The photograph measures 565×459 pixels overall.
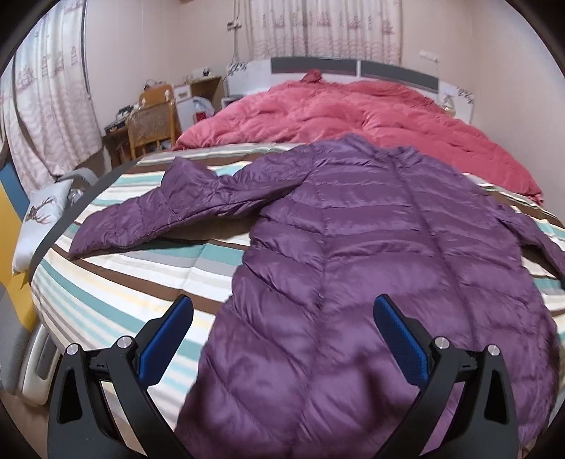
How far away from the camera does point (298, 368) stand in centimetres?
13.7

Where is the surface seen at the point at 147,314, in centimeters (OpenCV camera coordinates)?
(-15.3, 8.4, 20.1)

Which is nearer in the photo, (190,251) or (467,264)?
(467,264)

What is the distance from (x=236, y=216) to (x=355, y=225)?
14.6cm

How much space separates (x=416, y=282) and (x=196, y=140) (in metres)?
0.728

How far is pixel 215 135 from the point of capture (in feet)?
2.111

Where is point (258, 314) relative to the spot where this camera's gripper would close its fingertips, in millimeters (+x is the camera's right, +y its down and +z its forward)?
(-20, 28, 41)

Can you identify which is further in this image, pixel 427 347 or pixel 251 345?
pixel 251 345

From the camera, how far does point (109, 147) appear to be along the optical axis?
1.266 m

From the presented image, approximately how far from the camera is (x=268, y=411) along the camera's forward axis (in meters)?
0.114

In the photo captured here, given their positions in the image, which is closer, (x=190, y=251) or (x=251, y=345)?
(x=251, y=345)

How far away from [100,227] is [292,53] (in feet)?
7.496

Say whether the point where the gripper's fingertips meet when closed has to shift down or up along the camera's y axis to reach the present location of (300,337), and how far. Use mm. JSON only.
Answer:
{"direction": "down", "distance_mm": 40}

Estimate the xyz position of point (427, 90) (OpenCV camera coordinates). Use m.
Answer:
(1.464, -1.506, 1.456)

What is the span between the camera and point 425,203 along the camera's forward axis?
0.277 meters

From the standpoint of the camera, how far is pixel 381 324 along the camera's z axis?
0.307 feet

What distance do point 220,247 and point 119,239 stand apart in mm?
180

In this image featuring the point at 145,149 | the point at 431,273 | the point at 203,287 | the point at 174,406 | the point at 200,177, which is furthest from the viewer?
the point at 145,149

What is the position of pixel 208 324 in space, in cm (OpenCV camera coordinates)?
(-7.3, 8.3, 19.3)

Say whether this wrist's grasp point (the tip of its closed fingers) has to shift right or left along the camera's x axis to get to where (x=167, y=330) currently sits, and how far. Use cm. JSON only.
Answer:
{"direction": "left", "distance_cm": 4.9}

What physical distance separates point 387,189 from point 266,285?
230 millimetres

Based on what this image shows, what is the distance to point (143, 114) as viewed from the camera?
103.6 cm

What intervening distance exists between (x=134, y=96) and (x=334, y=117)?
1.966 m

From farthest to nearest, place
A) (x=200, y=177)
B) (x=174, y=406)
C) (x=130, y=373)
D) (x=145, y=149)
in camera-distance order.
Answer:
(x=145, y=149), (x=200, y=177), (x=174, y=406), (x=130, y=373)

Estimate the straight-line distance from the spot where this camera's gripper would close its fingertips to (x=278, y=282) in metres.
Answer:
0.065

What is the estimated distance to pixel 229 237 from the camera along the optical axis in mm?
278

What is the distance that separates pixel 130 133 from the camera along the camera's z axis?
3.485ft
